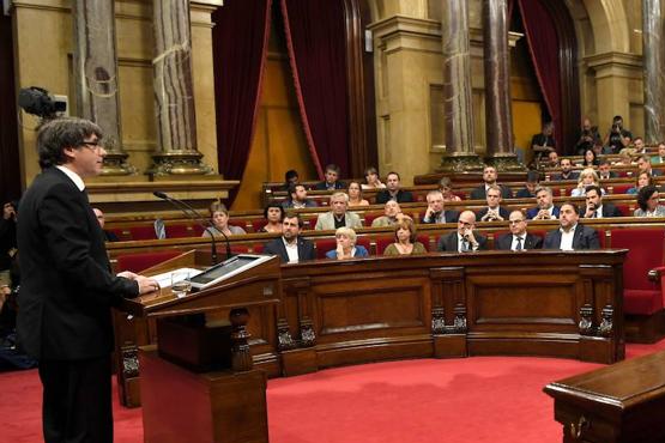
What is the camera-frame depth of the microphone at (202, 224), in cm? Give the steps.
Edge pixels: (158, 191), (219, 262)
Actual size parallel to the image plane ≈ 35.4 cm
Apparent size = sqrt((219 - 158)^2 + (262 - 191)^2) = 94 px
Focal length ≈ 760 px
Depth = focal length * actual size / apparent size = 760 * 35.4 / 94 = 286.2 cm
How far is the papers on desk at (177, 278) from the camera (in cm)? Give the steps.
Edge pixels: (157, 282), (202, 270)
Actual size parallel to the image plane ≈ 17.2 cm
Apparent size = sqrt((202 - 157)^2 + (282 - 270)^2) = 47 px
Depth = focal length * actual size / apparent size = 760 * 17.2 / 47 = 278.1 cm
